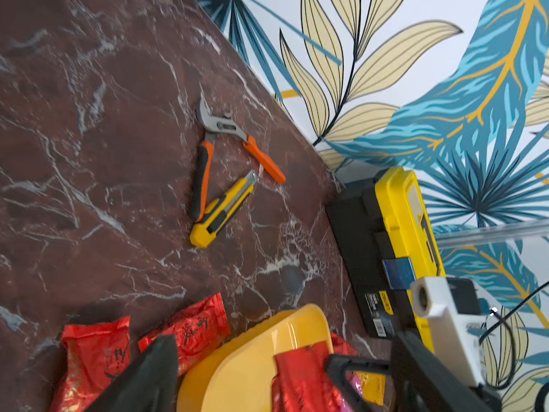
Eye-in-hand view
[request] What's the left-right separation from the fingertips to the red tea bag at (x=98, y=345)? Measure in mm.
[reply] From here, 163 millimeters left.
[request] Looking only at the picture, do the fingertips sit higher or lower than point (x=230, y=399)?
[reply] The fingertips are higher in the picture.
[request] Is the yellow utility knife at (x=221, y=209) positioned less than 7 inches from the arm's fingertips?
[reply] nope
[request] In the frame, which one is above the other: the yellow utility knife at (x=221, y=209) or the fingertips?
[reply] In the frame, the yellow utility knife at (x=221, y=209) is above the fingertips.
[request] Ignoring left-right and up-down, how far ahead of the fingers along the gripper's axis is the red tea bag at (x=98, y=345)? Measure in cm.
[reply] 9.9 centimeters or so.
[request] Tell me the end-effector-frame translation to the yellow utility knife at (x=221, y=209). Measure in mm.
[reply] The gripper should go 85 millimeters left, 115 millimeters down and 273 millimeters forward.
